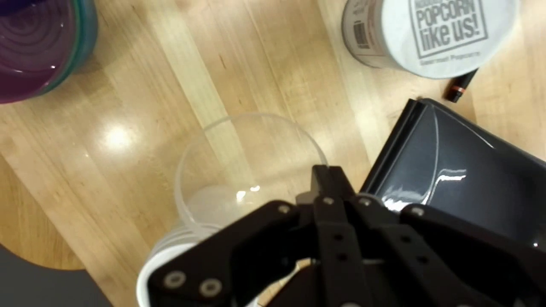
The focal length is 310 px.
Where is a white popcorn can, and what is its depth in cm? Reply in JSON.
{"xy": [448, 30], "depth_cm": 18.2}
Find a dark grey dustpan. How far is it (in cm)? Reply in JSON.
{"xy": [460, 179], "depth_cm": 30.4}
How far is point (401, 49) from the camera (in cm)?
18.4
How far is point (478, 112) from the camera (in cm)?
29.2
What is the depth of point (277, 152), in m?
0.30
